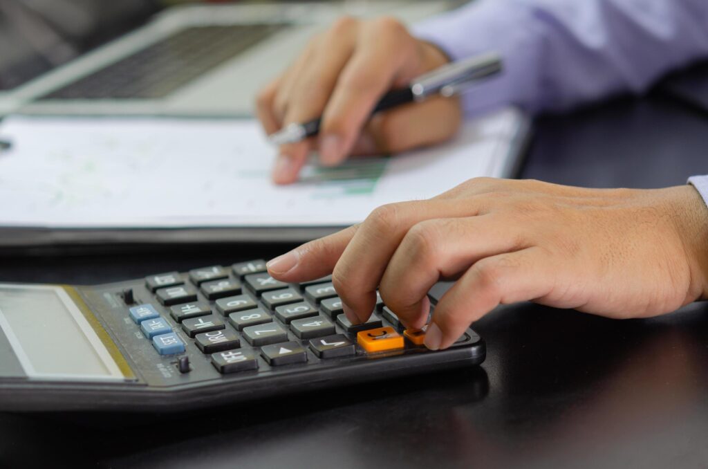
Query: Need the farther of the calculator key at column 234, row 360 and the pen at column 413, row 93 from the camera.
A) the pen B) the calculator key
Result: A
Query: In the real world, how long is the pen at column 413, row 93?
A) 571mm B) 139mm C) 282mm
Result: B
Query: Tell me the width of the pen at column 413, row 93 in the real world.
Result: 12mm.
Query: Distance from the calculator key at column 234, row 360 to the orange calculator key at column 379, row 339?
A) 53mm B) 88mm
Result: A
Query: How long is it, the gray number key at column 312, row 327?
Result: 16mm.
